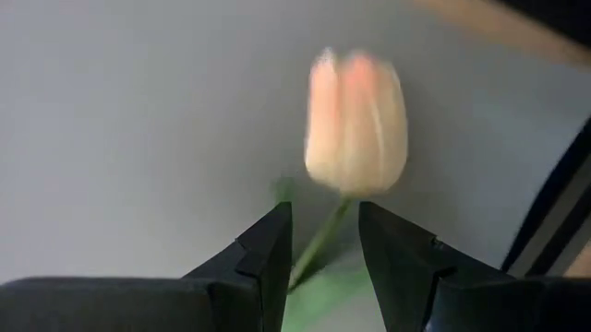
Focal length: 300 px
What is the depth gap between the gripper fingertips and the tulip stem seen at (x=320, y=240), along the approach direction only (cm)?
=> 1.1 centimeters
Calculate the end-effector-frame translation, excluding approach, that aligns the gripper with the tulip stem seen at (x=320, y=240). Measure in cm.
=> left 0.1 centimeters, down 1.5 centimeters
